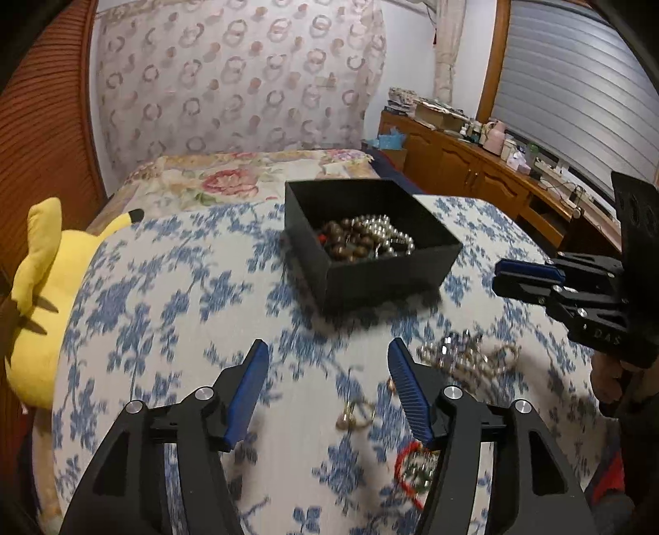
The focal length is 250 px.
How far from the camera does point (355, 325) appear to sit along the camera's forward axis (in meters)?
0.197

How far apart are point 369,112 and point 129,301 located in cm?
235.1

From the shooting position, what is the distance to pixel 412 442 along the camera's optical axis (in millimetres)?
133

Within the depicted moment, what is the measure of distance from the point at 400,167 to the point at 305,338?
6.442 ft

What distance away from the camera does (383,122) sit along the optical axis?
6.343 feet

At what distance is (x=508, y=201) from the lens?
109.4 centimetres

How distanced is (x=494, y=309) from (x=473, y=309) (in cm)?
3.1

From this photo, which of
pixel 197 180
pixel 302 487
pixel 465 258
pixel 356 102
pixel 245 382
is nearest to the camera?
pixel 245 382

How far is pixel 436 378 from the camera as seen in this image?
0.085m

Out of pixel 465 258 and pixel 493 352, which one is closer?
pixel 493 352

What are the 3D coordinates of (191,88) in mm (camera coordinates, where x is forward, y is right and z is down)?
(1236, -1003, -1396)

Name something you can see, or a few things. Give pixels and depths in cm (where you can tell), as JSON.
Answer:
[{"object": "floral cover", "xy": [231, 181], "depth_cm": 96.8}, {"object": "brown bead bracelet", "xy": [344, 245]}, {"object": "black box", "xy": [391, 284], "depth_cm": 19.8}, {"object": "yellow plush toy", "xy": [37, 288]}, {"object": "silvery chain", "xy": [466, 354]}, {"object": "pearl string", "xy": [387, 233]}]

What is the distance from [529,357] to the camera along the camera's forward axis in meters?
0.187

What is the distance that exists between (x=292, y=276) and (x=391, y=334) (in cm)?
10.0

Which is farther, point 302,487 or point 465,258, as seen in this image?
point 465,258

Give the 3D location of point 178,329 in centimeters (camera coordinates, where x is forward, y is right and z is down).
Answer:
(17.1, -11.8, 3.9)

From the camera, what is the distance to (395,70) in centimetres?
162.6

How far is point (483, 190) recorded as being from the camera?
1.238 meters
